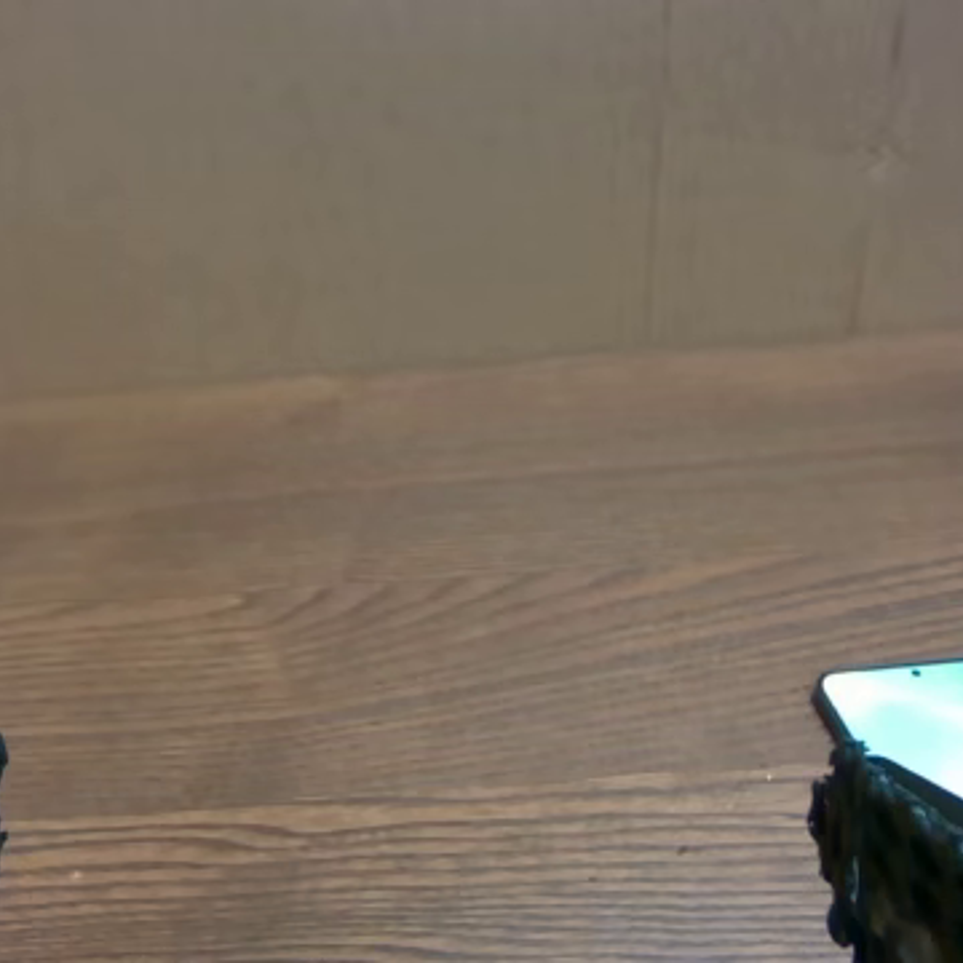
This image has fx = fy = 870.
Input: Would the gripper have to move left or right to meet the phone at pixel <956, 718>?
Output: Pretty sure it's right.
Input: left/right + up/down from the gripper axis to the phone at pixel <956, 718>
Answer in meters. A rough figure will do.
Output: The gripper should go 0.19 m right and 0.13 m down.
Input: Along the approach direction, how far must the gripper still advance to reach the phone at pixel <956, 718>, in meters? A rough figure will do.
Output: 0.16 m.
